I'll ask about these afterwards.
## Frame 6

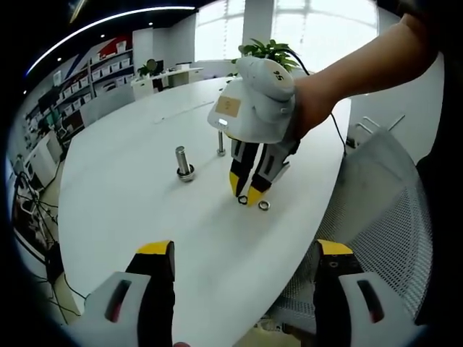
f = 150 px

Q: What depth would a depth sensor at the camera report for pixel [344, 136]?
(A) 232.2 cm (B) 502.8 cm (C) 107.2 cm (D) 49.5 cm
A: (D) 49.5 cm
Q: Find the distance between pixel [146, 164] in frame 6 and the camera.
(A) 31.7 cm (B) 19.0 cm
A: (A) 31.7 cm
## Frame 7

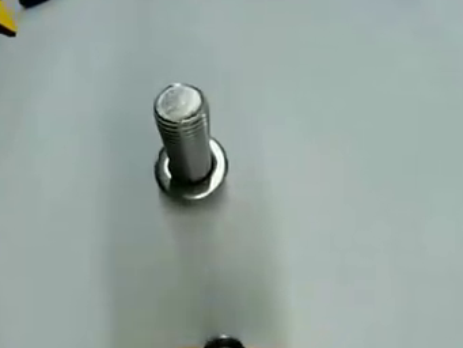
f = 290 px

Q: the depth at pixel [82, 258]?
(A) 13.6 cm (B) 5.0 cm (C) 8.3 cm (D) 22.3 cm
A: (A) 13.6 cm
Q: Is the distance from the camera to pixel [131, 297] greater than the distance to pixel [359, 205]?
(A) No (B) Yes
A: (A) No
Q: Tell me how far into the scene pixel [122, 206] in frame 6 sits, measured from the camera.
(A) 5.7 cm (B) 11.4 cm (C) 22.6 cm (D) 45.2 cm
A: (C) 22.6 cm
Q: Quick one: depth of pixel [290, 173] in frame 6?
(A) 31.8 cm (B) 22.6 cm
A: (A) 31.8 cm
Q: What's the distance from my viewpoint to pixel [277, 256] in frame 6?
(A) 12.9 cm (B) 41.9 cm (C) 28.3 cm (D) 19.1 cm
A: (D) 19.1 cm
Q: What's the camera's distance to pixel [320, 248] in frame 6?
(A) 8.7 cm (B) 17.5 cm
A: (A) 8.7 cm
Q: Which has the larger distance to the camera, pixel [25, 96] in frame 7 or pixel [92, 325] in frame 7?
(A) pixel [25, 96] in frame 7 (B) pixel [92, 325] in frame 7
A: (A) pixel [25, 96] in frame 7
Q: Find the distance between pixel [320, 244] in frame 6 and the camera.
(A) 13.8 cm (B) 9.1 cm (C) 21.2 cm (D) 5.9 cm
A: (B) 9.1 cm
